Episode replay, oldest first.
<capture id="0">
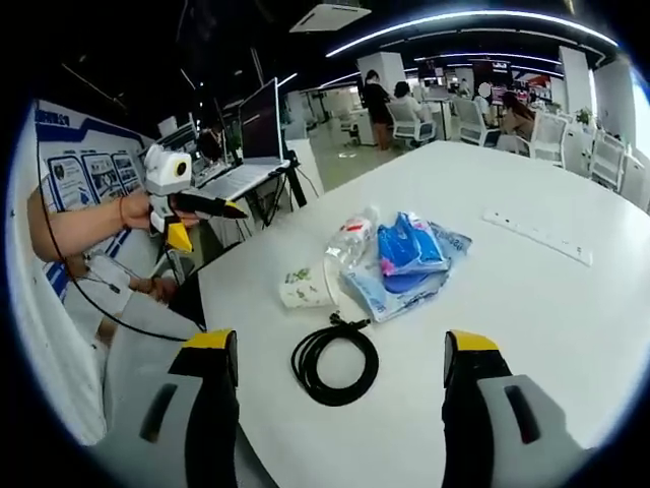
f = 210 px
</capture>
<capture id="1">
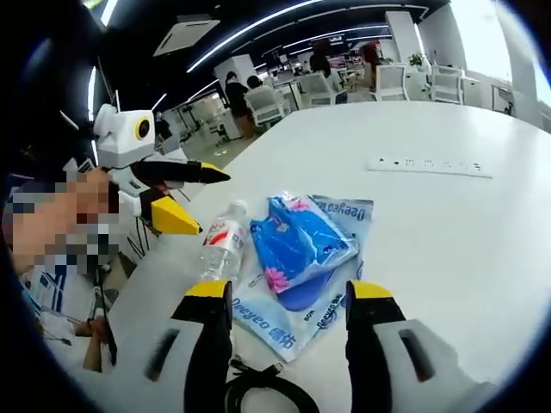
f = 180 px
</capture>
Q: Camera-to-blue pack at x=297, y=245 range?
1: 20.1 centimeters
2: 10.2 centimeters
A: 1
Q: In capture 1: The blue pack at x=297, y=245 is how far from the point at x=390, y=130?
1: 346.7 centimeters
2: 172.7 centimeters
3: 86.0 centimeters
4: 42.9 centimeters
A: 4
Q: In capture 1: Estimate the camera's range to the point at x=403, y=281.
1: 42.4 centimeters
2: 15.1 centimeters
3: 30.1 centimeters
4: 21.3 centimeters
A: 2
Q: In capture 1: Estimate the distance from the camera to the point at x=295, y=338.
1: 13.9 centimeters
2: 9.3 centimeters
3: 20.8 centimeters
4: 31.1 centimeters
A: 1
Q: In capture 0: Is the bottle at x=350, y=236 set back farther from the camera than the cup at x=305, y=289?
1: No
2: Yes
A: 2
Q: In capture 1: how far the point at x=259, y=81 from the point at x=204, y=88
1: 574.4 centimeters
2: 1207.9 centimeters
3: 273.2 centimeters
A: 3
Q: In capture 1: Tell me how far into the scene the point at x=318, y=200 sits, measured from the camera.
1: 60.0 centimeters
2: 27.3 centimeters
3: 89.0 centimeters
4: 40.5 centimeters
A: 2
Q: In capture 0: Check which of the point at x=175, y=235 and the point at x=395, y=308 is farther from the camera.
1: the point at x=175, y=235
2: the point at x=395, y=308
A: 2
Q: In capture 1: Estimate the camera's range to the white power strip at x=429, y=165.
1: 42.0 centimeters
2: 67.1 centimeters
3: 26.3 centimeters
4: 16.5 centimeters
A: 3
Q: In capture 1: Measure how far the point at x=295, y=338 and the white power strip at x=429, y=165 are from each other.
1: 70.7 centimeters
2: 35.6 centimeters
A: 2
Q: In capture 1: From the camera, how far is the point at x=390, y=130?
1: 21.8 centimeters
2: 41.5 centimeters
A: 2
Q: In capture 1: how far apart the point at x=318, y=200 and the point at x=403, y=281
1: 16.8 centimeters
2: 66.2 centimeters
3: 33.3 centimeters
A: 1
